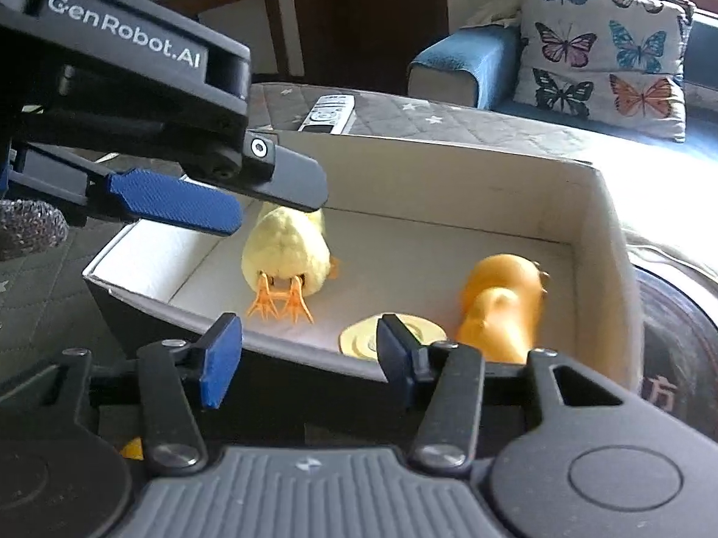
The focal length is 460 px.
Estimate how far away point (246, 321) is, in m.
0.279
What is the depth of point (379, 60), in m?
2.258
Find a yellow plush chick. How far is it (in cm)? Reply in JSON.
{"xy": [285, 247], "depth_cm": 25.1}
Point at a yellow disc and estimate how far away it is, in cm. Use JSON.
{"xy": [357, 340], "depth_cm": 22.5}
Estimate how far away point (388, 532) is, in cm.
4.2
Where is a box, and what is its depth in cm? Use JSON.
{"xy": [415, 213], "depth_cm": 33.9}
